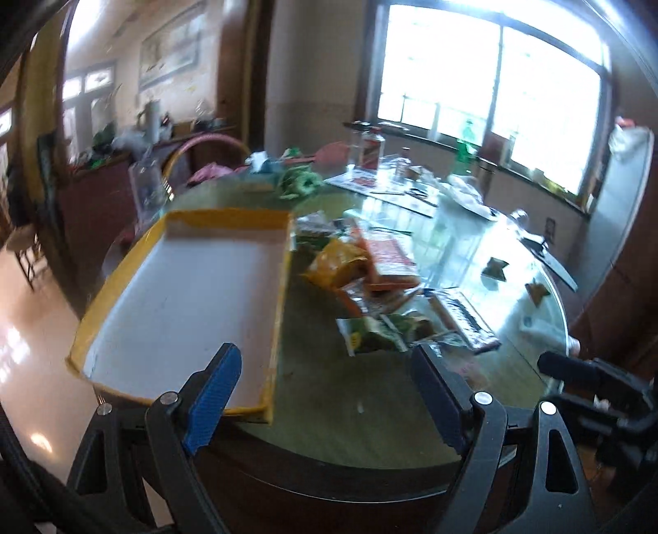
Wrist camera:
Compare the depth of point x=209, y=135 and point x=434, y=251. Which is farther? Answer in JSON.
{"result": "point x=209, y=135"}

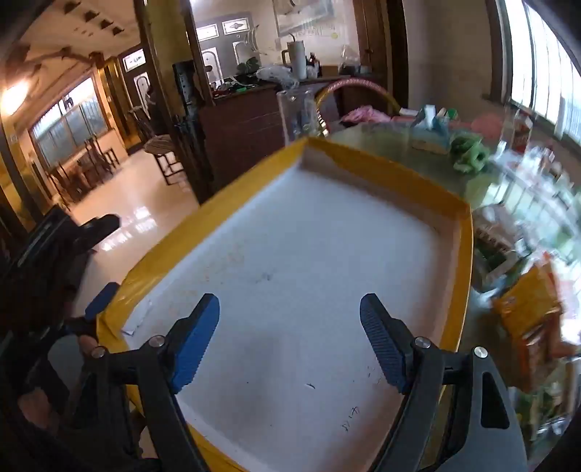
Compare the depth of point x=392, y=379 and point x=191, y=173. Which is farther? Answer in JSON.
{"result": "point x=191, y=173"}

